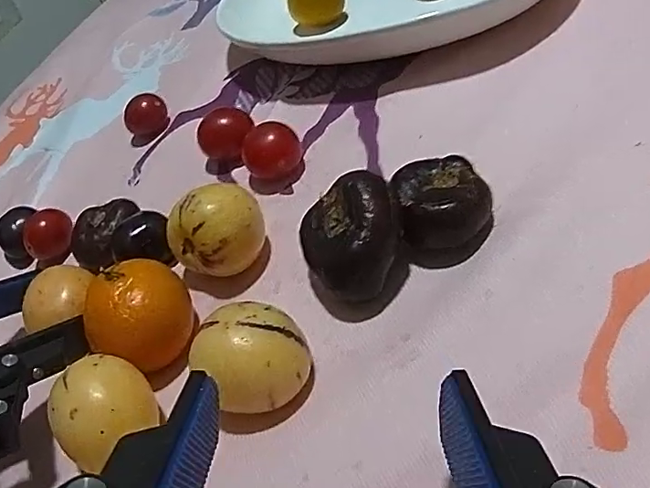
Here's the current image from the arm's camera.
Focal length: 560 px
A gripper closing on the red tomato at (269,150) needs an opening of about 1.1 inches.
